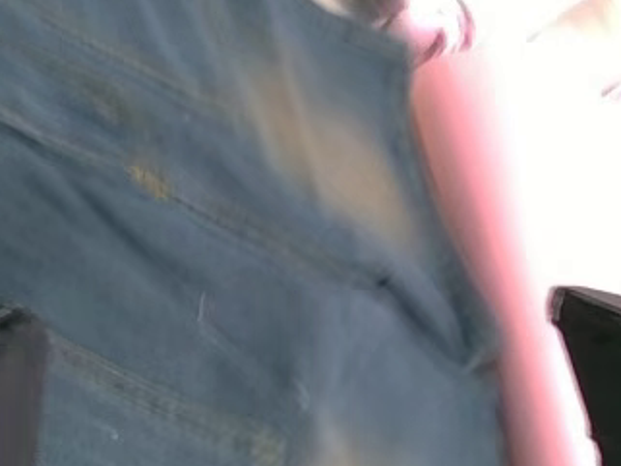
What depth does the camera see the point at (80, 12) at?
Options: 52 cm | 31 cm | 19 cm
31 cm
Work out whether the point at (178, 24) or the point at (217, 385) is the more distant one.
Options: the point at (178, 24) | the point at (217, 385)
the point at (178, 24)
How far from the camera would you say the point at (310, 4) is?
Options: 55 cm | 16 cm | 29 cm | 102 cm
55 cm
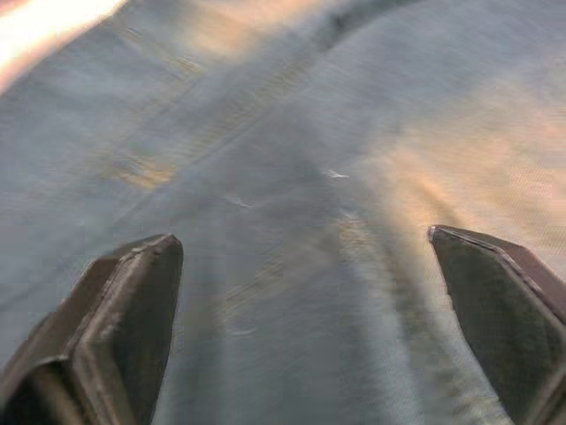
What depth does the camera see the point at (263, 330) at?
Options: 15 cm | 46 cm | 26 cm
15 cm
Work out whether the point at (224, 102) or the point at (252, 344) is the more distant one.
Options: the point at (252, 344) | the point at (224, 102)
the point at (224, 102)
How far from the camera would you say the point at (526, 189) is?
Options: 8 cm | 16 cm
16 cm
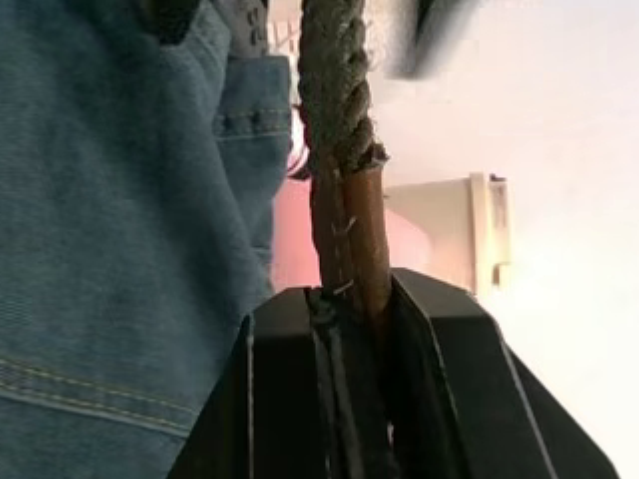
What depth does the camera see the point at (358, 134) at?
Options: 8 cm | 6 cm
8 cm
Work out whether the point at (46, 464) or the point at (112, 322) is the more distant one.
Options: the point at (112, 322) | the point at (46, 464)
the point at (112, 322)
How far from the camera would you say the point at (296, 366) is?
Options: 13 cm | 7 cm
7 cm
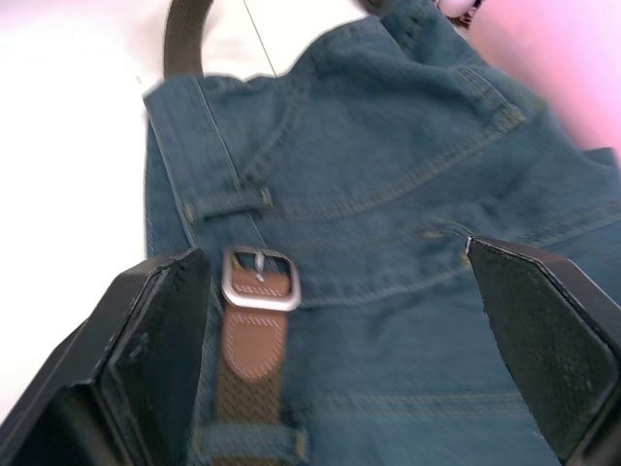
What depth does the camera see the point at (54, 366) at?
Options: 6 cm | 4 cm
6 cm
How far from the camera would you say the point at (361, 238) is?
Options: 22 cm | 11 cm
22 cm
